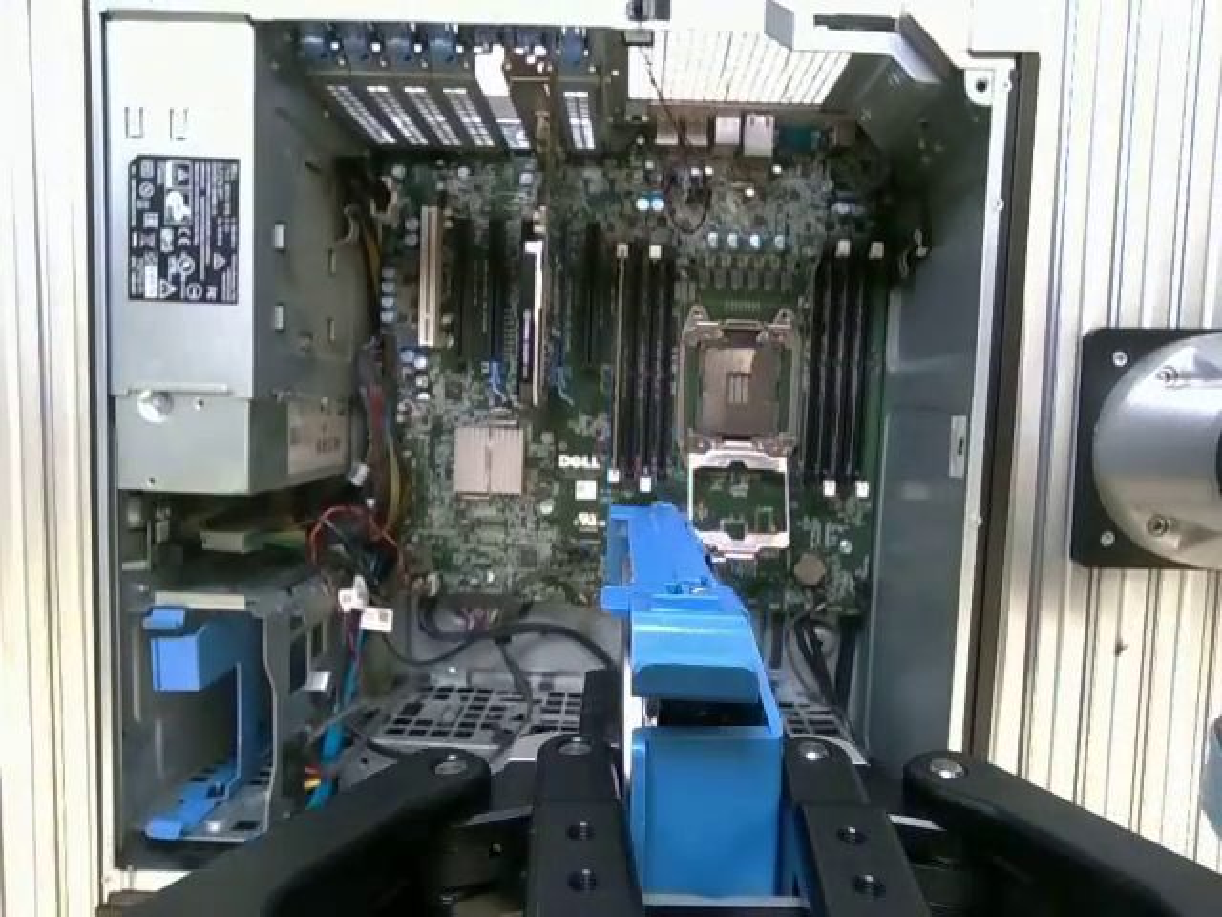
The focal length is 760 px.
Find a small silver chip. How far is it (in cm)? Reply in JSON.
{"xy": [489, 453], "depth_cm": 49.0}
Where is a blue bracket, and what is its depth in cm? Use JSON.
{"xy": [193, 660], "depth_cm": 36.8}
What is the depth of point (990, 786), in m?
0.107
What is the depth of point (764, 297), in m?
0.482
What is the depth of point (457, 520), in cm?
50.0
